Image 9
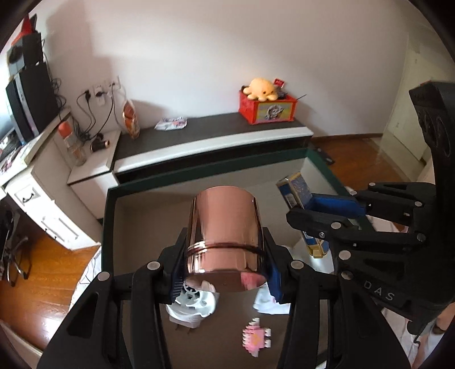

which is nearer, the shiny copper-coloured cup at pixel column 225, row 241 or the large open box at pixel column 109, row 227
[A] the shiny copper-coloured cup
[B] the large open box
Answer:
A
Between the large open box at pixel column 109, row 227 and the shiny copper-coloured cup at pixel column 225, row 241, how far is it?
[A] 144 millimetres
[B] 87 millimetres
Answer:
A
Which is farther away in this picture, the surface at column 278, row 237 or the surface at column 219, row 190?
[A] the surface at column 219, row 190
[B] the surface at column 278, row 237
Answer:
B
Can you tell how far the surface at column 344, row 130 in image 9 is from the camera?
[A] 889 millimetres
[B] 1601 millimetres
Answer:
B
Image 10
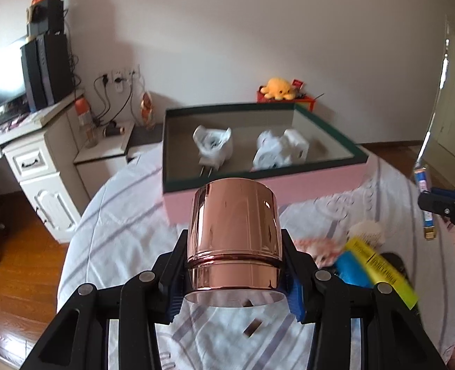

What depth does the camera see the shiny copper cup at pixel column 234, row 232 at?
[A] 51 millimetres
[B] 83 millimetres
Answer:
B
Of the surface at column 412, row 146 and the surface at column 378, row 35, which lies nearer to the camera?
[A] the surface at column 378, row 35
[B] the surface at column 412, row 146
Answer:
A
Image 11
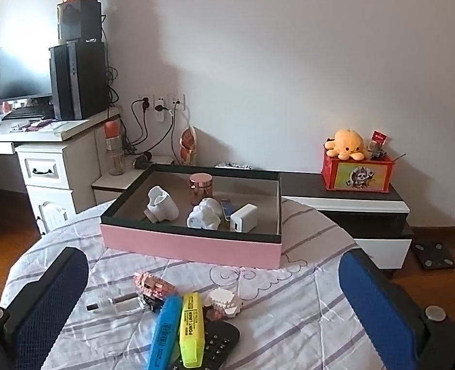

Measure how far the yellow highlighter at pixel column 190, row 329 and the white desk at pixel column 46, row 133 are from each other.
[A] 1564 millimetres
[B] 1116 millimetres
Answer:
B
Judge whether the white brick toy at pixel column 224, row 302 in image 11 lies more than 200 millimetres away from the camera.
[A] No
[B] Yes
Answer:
B
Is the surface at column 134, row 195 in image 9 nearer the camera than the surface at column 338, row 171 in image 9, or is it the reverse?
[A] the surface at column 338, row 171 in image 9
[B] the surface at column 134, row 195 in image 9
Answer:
B
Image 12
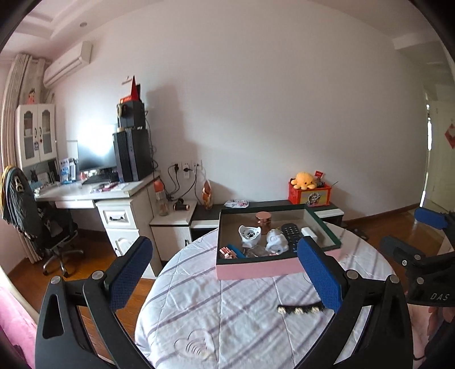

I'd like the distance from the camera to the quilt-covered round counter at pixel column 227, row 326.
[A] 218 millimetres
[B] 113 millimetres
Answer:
A
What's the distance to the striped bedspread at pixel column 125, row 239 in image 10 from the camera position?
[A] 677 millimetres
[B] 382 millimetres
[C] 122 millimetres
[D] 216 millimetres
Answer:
D
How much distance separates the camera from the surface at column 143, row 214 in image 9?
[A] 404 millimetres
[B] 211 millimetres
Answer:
B
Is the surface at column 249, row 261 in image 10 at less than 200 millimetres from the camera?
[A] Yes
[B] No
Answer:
A
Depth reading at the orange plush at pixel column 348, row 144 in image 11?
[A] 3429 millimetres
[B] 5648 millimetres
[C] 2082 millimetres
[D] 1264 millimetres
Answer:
D
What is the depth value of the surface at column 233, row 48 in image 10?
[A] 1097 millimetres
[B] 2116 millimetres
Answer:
A
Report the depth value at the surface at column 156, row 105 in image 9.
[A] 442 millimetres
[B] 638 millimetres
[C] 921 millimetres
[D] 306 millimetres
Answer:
C
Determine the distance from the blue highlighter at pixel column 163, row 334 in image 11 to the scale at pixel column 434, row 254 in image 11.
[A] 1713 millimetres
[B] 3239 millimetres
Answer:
A
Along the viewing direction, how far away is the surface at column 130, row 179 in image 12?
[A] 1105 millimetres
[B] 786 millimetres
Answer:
A
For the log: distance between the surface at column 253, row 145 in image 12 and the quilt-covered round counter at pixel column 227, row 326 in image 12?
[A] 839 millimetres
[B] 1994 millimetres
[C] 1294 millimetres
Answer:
C
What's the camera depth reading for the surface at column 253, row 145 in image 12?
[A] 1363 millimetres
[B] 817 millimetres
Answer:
A
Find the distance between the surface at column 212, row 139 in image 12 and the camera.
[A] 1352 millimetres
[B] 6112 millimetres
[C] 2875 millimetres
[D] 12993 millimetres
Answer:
A
